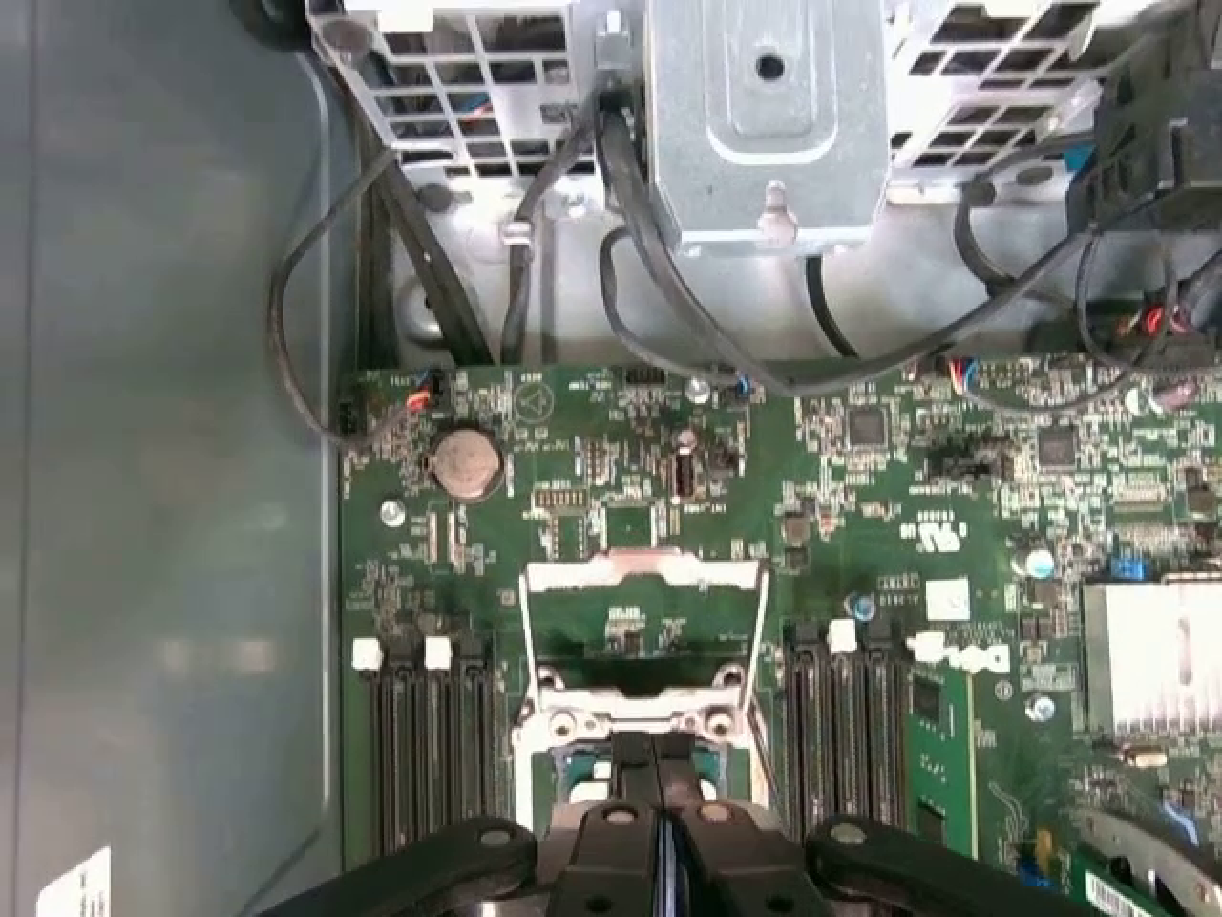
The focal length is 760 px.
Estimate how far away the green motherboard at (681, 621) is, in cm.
22.5
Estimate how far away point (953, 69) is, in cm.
18.8
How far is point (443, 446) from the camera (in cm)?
22.7
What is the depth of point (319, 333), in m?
0.23
